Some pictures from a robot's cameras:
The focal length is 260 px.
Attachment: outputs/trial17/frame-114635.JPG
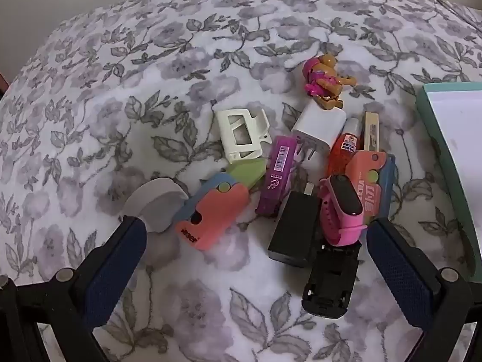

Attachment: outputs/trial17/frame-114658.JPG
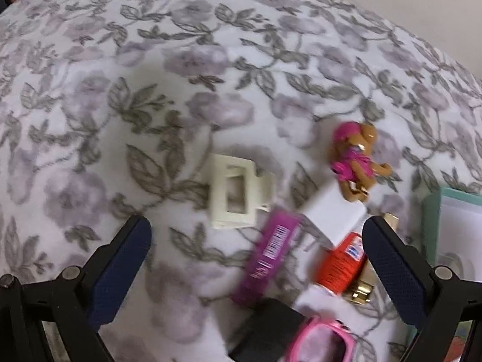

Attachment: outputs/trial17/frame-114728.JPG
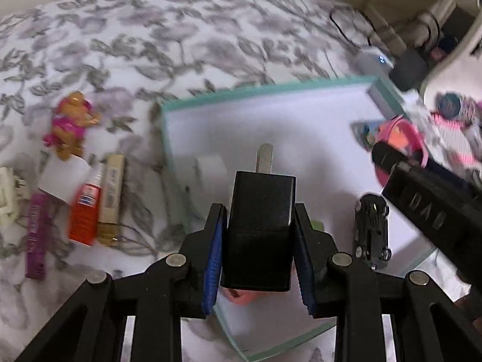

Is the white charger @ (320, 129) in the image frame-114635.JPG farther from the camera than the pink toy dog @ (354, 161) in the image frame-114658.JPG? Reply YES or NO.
YES
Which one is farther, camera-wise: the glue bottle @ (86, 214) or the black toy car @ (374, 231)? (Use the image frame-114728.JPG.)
the black toy car
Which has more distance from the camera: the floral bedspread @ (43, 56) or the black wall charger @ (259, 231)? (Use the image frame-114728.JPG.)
the floral bedspread
